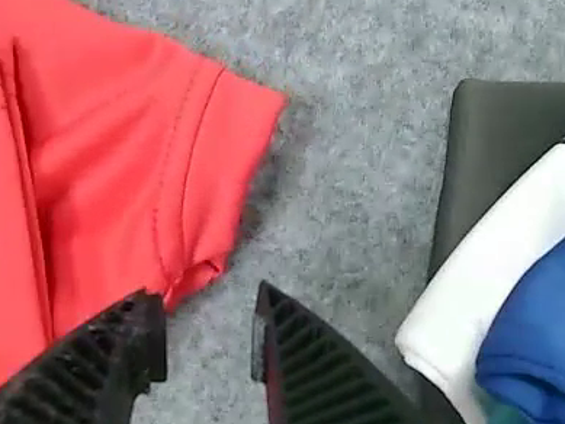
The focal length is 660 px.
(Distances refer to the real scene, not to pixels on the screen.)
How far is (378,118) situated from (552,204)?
58 millimetres

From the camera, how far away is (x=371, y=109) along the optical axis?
0.22m

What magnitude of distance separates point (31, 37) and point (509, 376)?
0.481ft

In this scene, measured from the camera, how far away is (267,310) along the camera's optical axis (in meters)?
0.13

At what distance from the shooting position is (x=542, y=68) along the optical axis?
237 millimetres

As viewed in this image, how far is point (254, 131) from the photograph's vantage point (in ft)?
0.60

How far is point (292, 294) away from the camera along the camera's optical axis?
212mm

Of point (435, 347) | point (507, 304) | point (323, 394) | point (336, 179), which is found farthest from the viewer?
point (336, 179)

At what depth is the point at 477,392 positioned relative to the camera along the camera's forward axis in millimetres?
182

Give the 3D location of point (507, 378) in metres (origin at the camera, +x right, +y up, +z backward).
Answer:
(0.047, -0.035, -0.145)

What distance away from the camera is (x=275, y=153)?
0.697 feet

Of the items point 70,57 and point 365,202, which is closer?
point 70,57

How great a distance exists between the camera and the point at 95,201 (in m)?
0.18

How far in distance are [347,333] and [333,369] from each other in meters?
0.11

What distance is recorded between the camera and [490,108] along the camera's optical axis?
220 millimetres

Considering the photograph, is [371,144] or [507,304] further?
[371,144]

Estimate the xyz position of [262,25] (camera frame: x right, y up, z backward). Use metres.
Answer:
(-0.007, 0.060, -0.212)

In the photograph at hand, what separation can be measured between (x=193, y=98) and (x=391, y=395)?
103 mm

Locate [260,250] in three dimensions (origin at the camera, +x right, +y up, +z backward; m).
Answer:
(-0.007, -0.012, -0.210)

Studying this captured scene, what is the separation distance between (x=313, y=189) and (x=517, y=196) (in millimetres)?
61

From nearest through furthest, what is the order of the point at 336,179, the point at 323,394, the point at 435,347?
1. the point at 323,394
2. the point at 435,347
3. the point at 336,179

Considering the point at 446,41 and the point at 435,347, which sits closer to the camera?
the point at 435,347

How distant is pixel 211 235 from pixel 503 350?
7.9 centimetres
